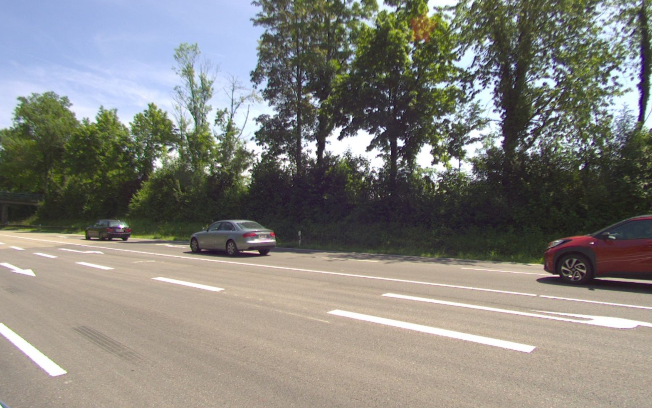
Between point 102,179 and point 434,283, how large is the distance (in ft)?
178

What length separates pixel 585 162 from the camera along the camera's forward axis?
63.0 ft

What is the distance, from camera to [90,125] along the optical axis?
2156 inches

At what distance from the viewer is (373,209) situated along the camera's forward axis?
81.9ft

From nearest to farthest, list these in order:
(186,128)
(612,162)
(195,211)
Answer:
(612,162)
(195,211)
(186,128)

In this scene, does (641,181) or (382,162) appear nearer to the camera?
(641,181)

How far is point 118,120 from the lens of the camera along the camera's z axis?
5332 centimetres

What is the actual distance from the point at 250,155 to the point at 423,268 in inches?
956

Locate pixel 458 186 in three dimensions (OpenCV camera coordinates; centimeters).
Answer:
(726, -92, 2253)

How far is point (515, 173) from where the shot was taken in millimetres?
19340

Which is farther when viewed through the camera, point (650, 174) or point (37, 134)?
point (37, 134)

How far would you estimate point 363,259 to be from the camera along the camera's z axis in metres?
16.6

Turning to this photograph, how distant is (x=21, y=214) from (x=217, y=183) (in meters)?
65.2

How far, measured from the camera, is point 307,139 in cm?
2884

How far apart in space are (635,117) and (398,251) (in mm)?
12018

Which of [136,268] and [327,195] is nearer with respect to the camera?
[136,268]

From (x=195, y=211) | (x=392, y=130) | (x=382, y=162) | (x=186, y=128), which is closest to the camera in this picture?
(x=392, y=130)

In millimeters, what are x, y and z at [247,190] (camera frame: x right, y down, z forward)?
(-6430, -1072, 34376)

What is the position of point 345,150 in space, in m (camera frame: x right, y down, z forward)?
(1.34, -3.51, 28.24)

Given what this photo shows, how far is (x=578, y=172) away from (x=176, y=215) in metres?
33.6

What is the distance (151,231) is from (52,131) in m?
36.2

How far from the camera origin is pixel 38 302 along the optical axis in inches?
306

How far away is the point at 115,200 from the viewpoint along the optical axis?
171ft
